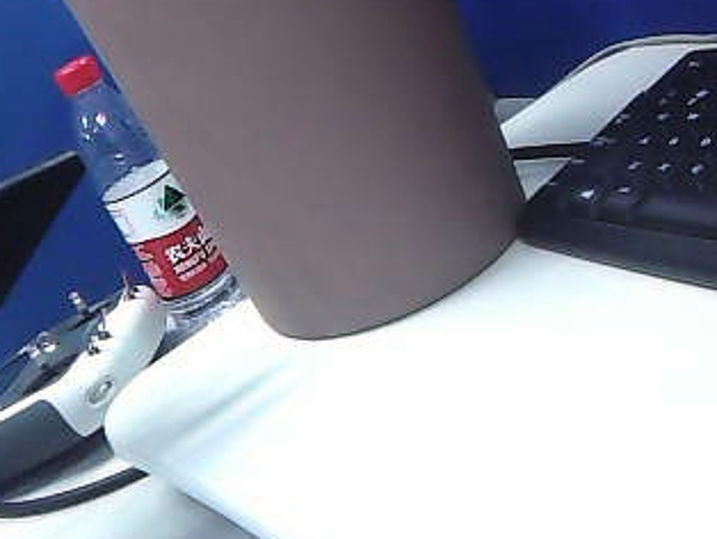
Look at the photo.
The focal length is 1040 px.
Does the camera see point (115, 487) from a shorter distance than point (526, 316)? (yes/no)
no

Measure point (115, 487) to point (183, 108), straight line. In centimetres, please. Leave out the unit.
23.5

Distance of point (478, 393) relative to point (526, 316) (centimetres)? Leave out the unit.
5.5

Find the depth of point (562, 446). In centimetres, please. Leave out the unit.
38.6

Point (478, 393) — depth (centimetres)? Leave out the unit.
43.3

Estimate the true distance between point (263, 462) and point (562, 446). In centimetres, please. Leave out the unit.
13.2

